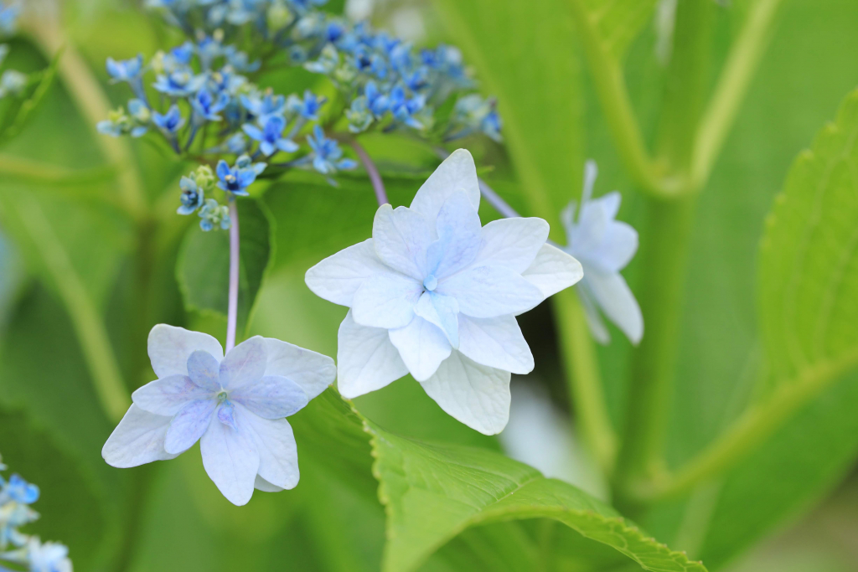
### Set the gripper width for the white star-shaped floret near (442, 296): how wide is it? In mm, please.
45 mm.

